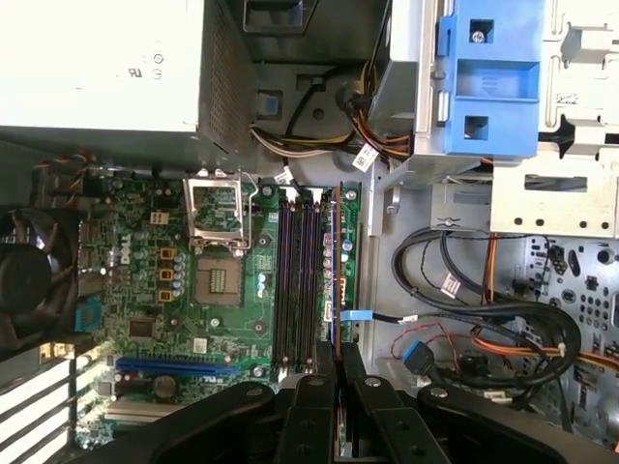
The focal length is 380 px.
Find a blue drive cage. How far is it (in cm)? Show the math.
Position in the image: (488, 50)
Edges: (443, 74), (539, 79)
Span in the image = √((539 − 443)² + (79 − 74)²) = 96 px
Real span ≈ 4.2 cm
Depth = focal length × real span / span in the image = 380 × 4.2 / 96 = 16.6 cm
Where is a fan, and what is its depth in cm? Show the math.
Position in the image: (37, 237)
Edges: (39, 209), (39, 340)
Span in the image = 340 − 209 = 131 px
Real span ≈ 9.0 cm
Depth = focal length × real span / span in the image = 380 × 9.0 / 131 = 26.1 cm
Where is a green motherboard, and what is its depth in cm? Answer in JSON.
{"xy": [191, 314], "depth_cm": 33.6}
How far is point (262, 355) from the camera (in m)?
0.334
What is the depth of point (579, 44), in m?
0.174
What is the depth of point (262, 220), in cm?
33.1
